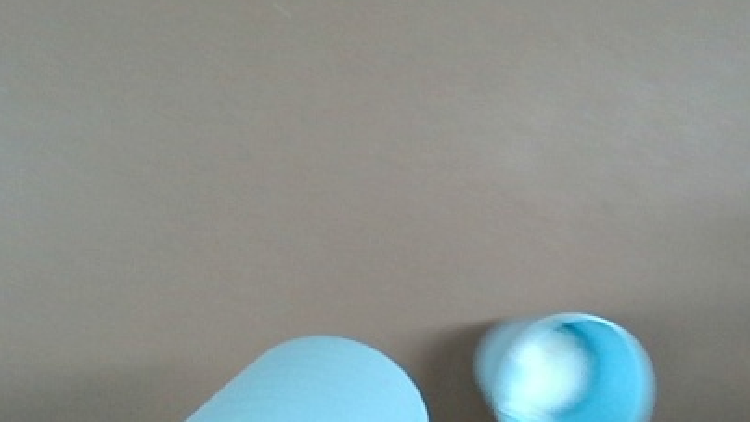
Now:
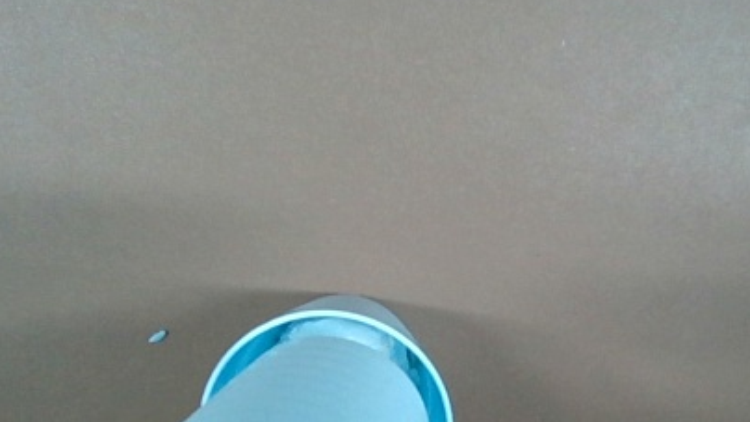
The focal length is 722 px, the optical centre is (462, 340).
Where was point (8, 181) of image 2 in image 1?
[288, 282]
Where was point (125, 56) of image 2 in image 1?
[358, 185]
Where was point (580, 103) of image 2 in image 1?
[646, 164]
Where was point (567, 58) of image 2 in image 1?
[634, 138]
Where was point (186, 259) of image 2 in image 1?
[411, 313]
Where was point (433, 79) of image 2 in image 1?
[555, 165]
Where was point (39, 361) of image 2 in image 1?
hidden
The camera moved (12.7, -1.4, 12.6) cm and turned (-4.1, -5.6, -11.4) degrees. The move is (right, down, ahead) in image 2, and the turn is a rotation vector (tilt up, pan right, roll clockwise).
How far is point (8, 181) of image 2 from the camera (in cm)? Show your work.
Same point in image 1: (288, 282)
Lens distortion: small
Without the rotation = (288, 282) rotated by (4.1, 5.6, 11.4) degrees = (379, 205)
Shift in x = 379 - 8 = 371 px
Pixels from centre = 379 - 462 = -83 px
Depth = (focal length · move right - pixels from centre · move ahead) / shift = (722 · 12.7 - (-83) · 12.6) / 371 = (9169.4 - (-1045.8)) / 371 = 10215.2 / 371 = 27.5 cm
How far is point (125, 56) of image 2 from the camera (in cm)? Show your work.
Same point in image 1: (358, 185)
Lens distortion: small
Without the rotation = (358, 185) rotated by (4.1, 5.6, 11.4) degrees = (466, 121)
Shift in x = 466 - 125 = 341 px
Pixels from centre = 466 - 462 = 4 px
Depth = (focal length · move right - pixels from centre · move ahead) / shift = (722 · 12.7 - 4 · 12.6) / 341 = (9169.4 - 50.4) / 341 = 9119 / 341 = 26.7 cm
